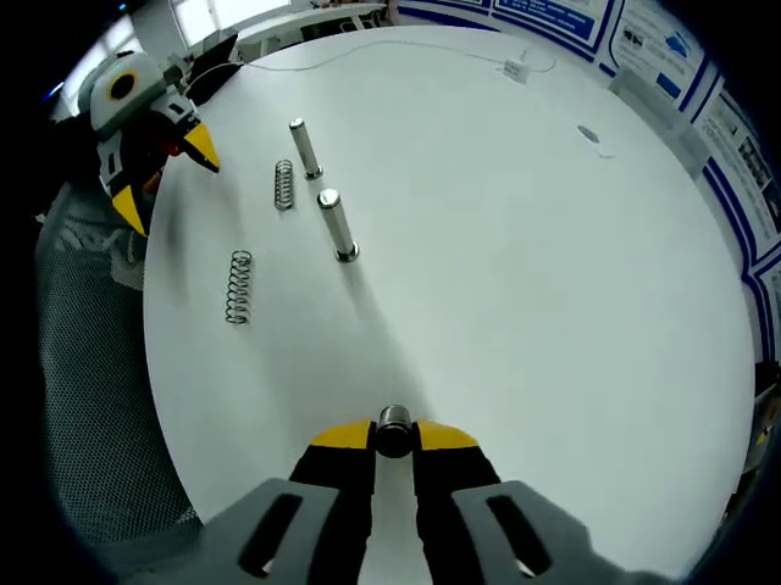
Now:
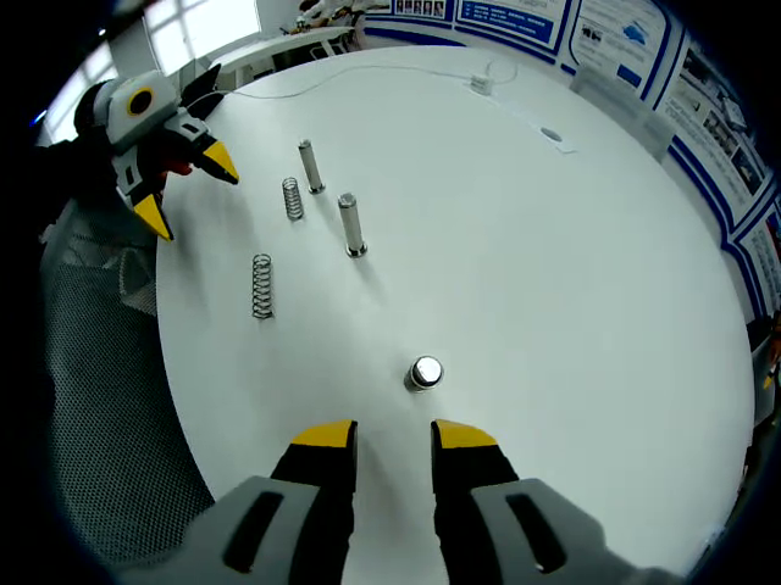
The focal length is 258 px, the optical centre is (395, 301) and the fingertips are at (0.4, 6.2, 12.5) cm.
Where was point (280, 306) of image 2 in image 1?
[258, 310]
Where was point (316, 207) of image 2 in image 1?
[309, 196]
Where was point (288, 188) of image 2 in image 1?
[281, 172]
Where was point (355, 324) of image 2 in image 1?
[338, 334]
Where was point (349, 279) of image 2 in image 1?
[336, 285]
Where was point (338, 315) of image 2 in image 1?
[320, 323]
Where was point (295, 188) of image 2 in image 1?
[289, 172]
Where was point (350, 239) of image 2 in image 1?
[338, 241]
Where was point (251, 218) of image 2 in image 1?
[240, 204]
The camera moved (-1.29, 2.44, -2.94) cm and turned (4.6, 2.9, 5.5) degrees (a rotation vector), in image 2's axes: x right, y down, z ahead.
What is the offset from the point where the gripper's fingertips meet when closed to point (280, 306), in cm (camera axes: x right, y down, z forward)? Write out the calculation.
Match in image 1: (258, 310)
Lens distortion: small
Corrected for the turn = (258, 310) rotated by (-4.6, -2.9, -5.5) degrees = (242, 346)
Parallax in y = 346 - 306 = 40 px
Pixels from centre = 346 - 301 = 45 px
Depth = (focal length · move down - pixels from centre · move ahead) / parallax = (258 · 2.44 - 45 · (-2.94)) / 40 = (629.52 - (-132.3)) / 40 = 761.82 / 40 = 19.0 cm
Right of the camera ≈ -9.1 cm
Down from the camera ≈ 0.4 cm
Offset = (right, down, depth) - fingertips = (-9.1, 0.4, 19.0) - (0.4, 6.2, 12.5) = (-9.5, -5.8, 6.5) cm
Would the fingertips close on that exact spot? no
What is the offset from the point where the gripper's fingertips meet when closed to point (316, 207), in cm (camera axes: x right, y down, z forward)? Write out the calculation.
Match in image 1: (309, 196)
Lens distortion: small
Corrected for the turn = (309, 196) rotated by (-4.6, -2.9, -5.5) degrees = (288, 227)
Parallax in x = 288 - 316 = -28 px
Pixels from centre = 288 - 395 = -107 px
Depth = (focal length · move right - pixels from centre · move ahead) / parallax = (258 · (-1.29) - (-107) · (-2.94)) / (-28) = (-332.82 - 314.58) / (-28) = -647.4 / (-28) = 23.1 cm
Right of the camera ≈ -7.6 cm
Down from the camera ≈ -9.1 cm
Offset = (right, down, depth) - fingertips = (-7.6, -9.1, 23.1) - (0.4, 6.2, 12.5) = (-8.0, -15.3, 10.6) cm
Would the fingertips close on that exact spot? no
